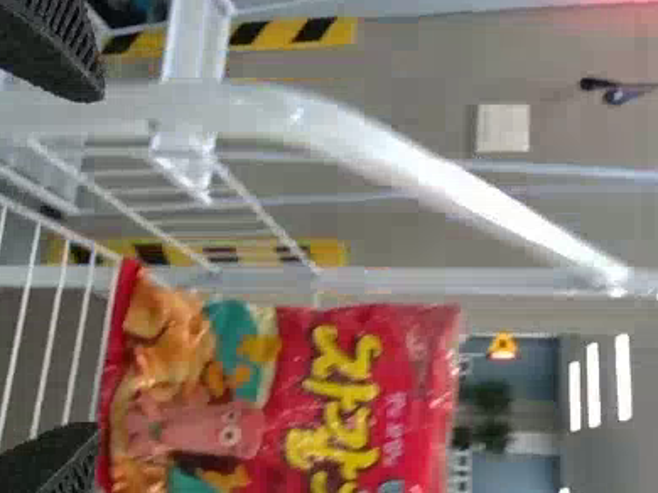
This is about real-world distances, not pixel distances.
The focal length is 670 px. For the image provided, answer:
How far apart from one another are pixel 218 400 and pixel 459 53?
1.450 meters

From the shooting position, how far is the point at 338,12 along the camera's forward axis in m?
1.763

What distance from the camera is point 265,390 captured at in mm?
382

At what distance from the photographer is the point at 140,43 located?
6.067 feet

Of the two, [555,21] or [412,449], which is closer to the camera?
[412,449]

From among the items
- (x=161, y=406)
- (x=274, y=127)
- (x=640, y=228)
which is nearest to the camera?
(x=274, y=127)

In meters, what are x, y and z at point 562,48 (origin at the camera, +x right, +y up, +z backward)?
(0.569, 0.483, -1.592)

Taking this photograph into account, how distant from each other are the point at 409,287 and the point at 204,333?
0.472ft

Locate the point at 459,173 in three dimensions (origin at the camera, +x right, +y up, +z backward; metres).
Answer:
(0.057, 0.032, -0.288)

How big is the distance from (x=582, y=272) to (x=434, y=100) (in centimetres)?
129.2

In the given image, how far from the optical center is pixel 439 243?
1.514 metres

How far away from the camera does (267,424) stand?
14.47 inches

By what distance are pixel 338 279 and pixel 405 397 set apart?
109 mm

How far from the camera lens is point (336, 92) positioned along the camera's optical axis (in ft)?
5.588

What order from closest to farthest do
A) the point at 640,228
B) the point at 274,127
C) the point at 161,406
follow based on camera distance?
the point at 274,127 < the point at 161,406 < the point at 640,228

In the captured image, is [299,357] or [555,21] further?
[555,21]

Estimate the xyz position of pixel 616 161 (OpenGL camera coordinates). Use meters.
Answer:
(0.651, 0.193, -1.469)

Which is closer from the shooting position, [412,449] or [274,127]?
[274,127]

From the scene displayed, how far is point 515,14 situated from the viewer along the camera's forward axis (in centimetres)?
165.2

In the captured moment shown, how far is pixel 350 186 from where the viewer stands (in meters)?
1.605

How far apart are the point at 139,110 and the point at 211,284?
0.265m

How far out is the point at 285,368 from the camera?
1.276ft

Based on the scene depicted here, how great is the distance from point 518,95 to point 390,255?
19.62 inches
